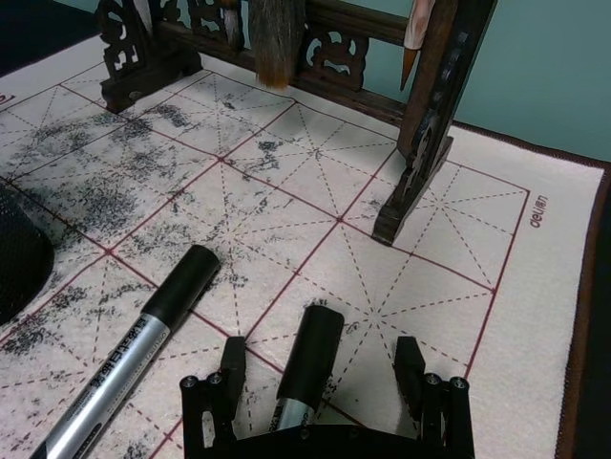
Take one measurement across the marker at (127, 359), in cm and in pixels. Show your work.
True size ≈ 1.6 cm
Edges: (113, 349), (142, 371)
Size in pixels = √((142 - 113)² + (371 - 349)²) = 36 px
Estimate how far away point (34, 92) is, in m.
0.322
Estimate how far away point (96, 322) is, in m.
0.187
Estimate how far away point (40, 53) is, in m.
0.367
